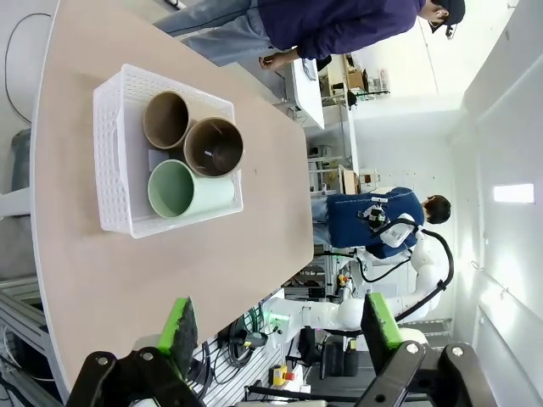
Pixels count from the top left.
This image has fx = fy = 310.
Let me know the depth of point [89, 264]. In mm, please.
About 339 millimetres
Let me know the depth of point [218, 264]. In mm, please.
About 619 millimetres
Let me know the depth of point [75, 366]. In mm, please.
About 290 millimetres
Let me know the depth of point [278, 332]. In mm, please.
About 1183 millimetres
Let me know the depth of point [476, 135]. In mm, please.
About 3395 millimetres
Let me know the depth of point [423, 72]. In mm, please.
About 3850 millimetres
